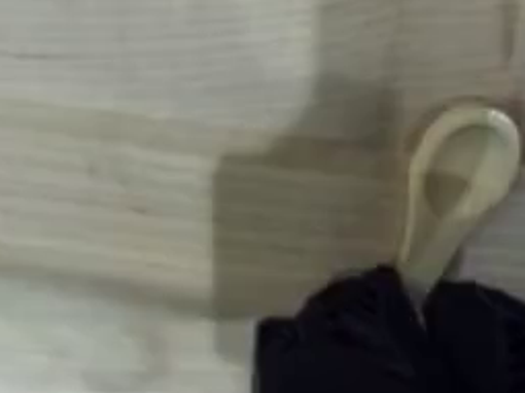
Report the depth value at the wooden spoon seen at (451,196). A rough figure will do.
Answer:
Estimated at 20 cm.
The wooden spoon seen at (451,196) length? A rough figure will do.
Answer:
Probably 5 cm.
